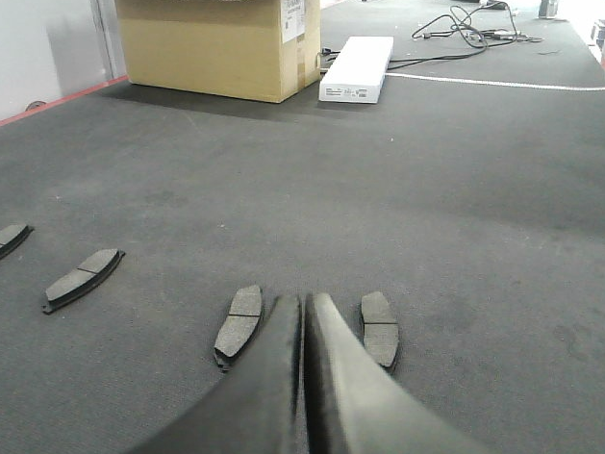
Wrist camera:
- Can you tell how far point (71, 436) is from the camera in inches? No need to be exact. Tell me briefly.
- That's 15 in.
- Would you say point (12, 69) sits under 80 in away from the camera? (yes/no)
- yes
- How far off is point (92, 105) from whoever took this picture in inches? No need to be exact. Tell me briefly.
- Roughly 45 in.
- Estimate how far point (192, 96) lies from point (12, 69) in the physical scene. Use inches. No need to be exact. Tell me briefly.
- Roughly 16 in.
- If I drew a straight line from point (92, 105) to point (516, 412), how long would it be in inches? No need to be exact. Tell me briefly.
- 44 in or so.
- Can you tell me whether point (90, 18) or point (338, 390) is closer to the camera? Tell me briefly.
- Point (338, 390).
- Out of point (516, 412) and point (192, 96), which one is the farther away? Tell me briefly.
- Farther: point (192, 96)
